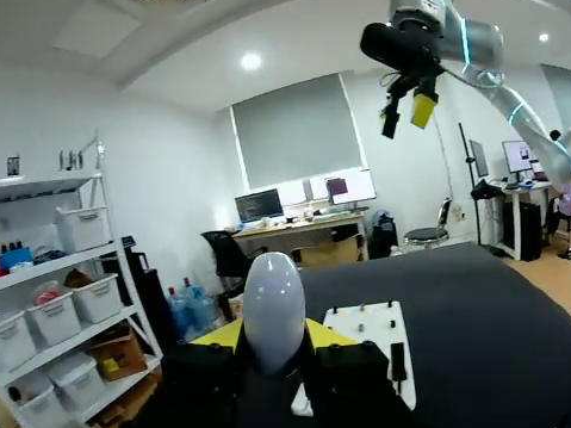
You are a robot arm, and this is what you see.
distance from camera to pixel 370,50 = 0.28 m
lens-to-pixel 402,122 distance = 2.59 m
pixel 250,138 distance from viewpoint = 3.24 m
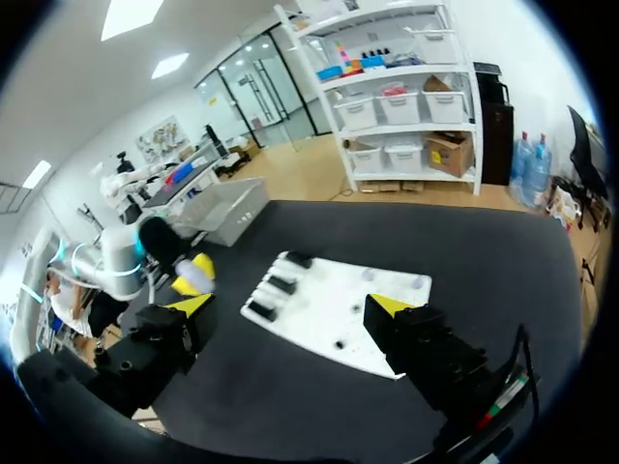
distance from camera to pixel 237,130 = 4.37 m
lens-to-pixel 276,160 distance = 3.37 m
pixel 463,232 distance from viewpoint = 0.28 m
